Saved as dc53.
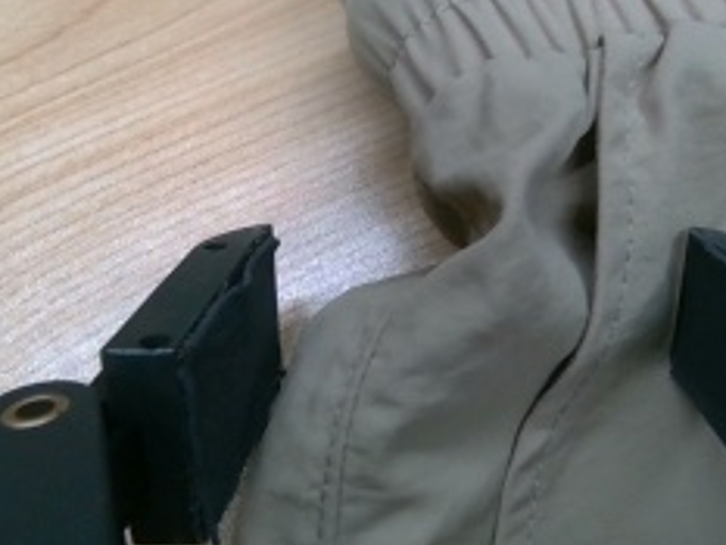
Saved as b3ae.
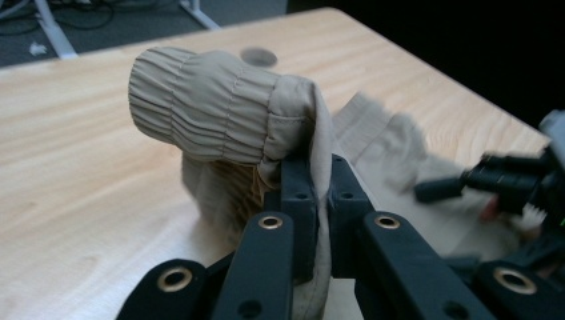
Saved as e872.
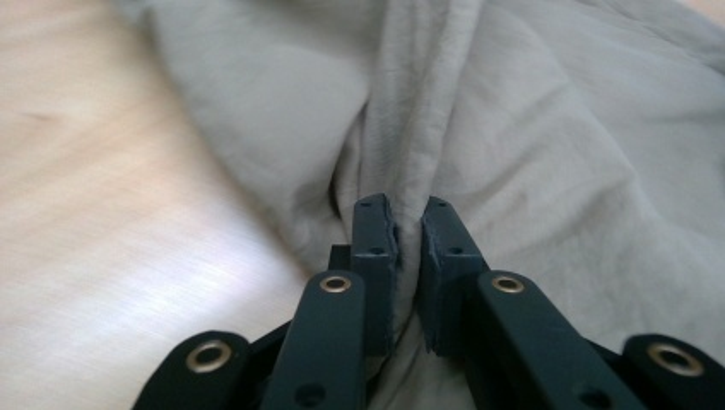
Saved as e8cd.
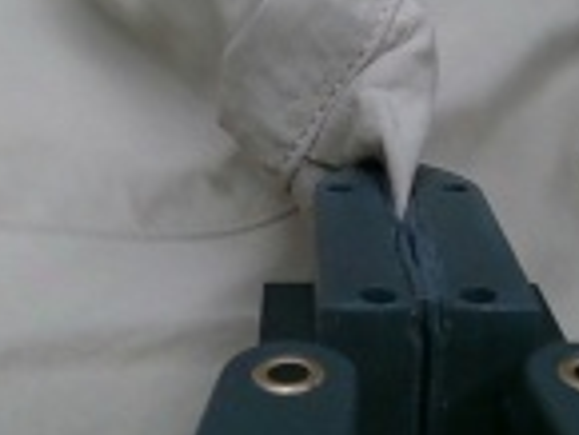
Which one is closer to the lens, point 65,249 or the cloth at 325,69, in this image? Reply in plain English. Closer: the cloth at 325,69
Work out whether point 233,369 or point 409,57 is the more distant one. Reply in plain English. Point 409,57, I'd say.
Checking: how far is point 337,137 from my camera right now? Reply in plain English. Point 337,137 sits about 13.8 centimetres away.
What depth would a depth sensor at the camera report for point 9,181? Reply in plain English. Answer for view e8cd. Close to 19.4 centimetres.
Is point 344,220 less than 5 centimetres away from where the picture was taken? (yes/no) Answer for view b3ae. no
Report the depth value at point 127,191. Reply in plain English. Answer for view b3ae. I'd estimate 22.6 centimetres.
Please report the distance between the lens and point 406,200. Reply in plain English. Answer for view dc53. Depth: 11.7 centimetres.
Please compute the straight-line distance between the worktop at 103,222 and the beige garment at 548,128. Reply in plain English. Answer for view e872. Approximately 15.3 centimetres.
